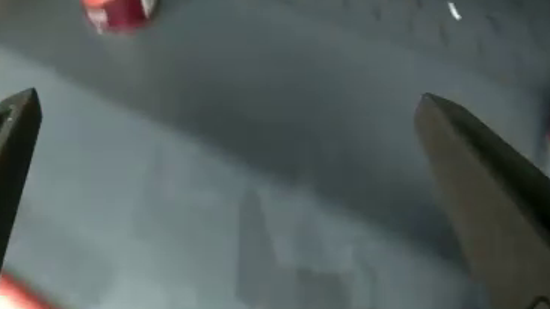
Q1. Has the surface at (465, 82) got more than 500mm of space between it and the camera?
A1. no

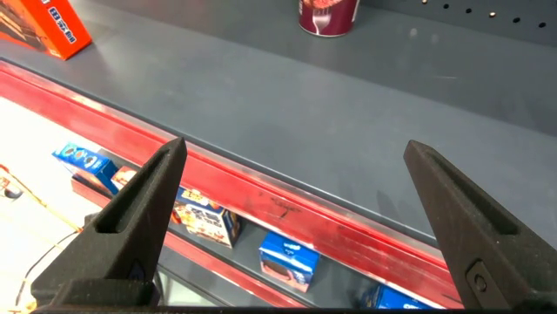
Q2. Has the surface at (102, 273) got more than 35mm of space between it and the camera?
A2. yes

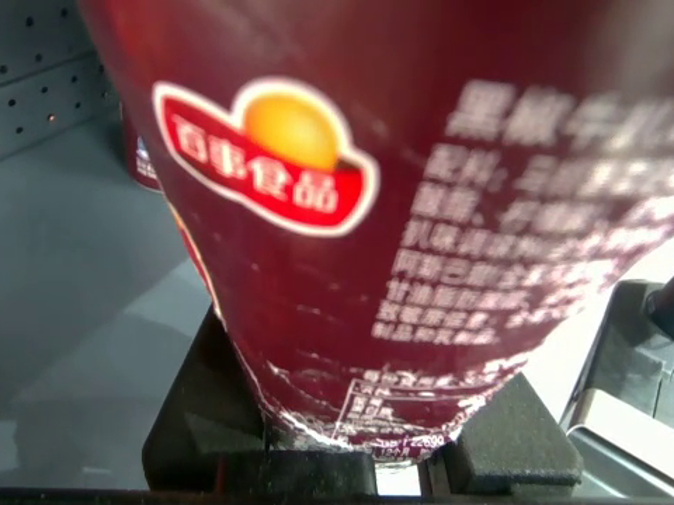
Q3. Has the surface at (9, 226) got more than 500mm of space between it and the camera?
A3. no

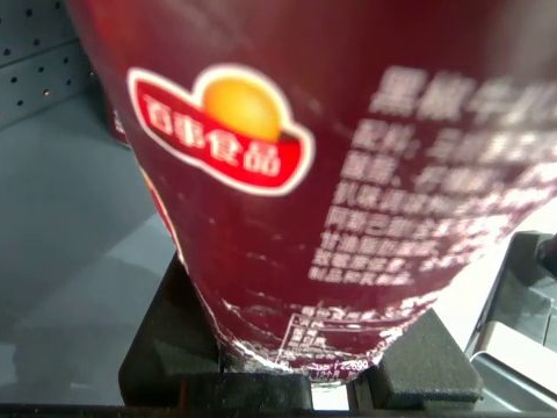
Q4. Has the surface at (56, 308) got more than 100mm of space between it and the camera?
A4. yes

